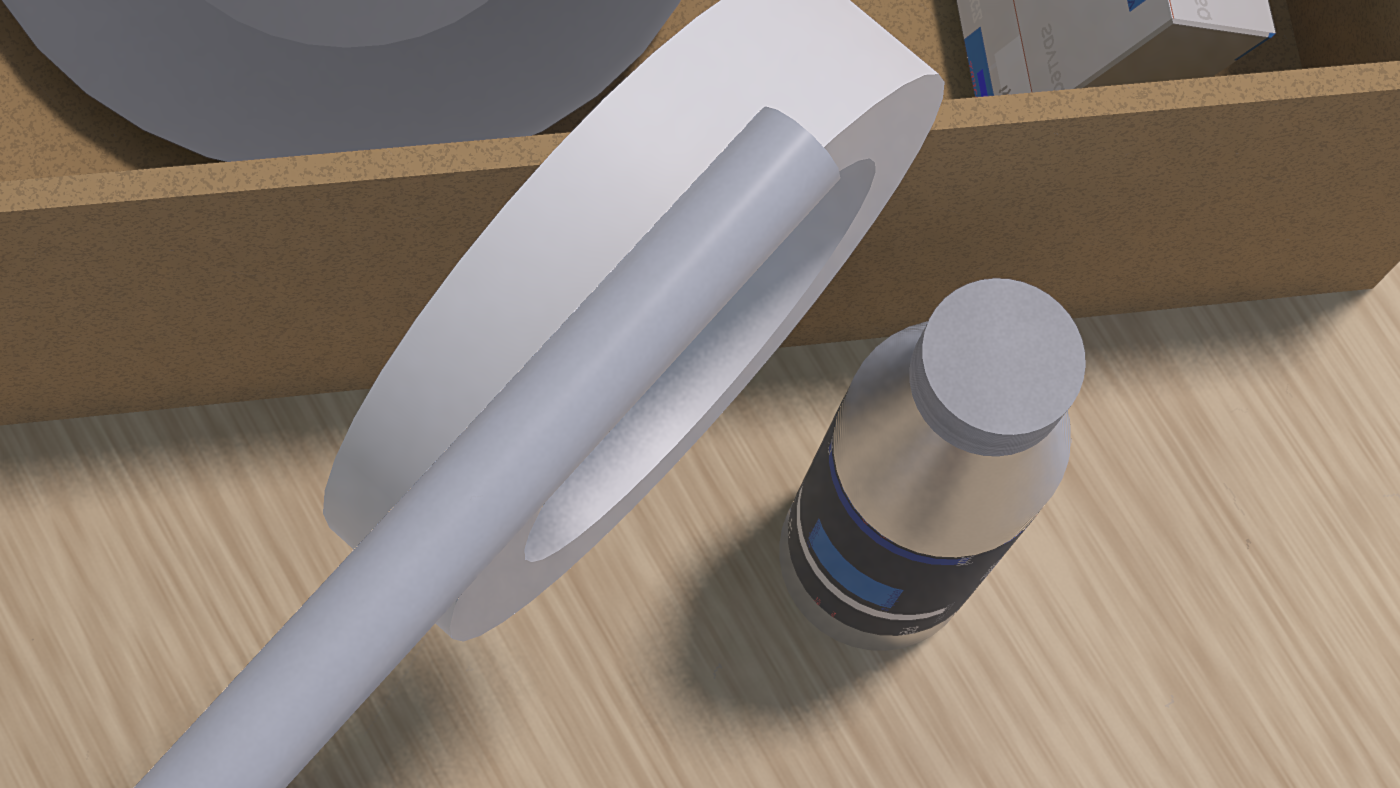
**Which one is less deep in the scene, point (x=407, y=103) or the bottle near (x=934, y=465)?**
bottle near (x=934, y=465)

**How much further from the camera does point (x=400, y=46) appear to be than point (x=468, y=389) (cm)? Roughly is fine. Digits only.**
29

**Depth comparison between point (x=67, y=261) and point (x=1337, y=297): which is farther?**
point (x=1337, y=297)

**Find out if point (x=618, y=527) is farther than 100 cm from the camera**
nope

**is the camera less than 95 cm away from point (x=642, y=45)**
yep

